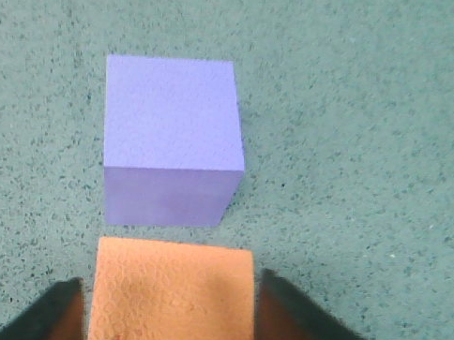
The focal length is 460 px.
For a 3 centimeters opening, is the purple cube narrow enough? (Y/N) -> N.
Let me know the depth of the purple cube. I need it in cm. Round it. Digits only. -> 20
